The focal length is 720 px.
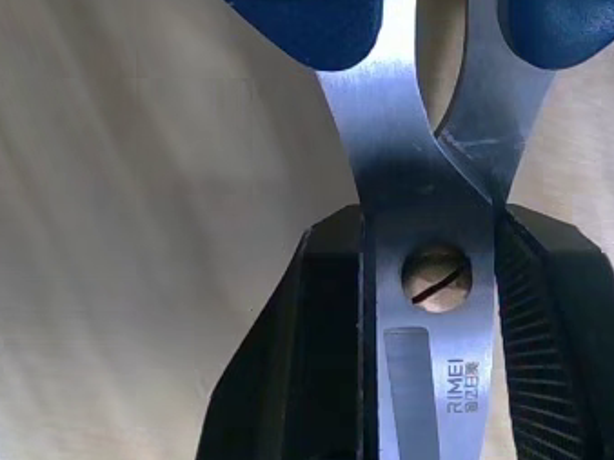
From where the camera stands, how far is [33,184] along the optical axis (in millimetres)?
128

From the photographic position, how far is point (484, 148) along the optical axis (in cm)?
9.0

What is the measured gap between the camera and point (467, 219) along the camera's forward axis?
0.095m

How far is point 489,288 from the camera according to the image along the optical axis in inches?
3.94

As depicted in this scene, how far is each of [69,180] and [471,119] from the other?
73 mm

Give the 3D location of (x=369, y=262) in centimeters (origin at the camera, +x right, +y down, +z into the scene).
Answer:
(0.8, 0.4, 8.7)

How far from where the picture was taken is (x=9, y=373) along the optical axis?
145mm

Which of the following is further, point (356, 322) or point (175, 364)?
point (175, 364)

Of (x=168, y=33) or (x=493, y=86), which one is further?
(x=168, y=33)

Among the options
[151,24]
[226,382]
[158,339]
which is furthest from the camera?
[158,339]

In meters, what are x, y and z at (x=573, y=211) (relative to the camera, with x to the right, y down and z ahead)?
(0.043, -0.003, 0.114)

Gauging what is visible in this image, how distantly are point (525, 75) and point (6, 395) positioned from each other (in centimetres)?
11.7

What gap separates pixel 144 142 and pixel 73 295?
0.110ft

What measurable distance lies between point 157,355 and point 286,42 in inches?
3.02

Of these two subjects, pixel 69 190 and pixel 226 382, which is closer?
pixel 226 382

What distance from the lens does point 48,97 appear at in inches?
4.78

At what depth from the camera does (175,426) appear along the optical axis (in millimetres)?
143

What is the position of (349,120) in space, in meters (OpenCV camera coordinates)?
(0.005, -0.013, 0.088)

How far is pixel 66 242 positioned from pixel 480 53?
0.274ft

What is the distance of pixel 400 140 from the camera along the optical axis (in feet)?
0.293

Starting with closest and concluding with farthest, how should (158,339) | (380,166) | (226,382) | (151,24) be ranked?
(226,382)
(380,166)
(151,24)
(158,339)

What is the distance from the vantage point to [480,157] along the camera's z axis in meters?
0.091

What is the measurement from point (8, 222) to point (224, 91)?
48 mm
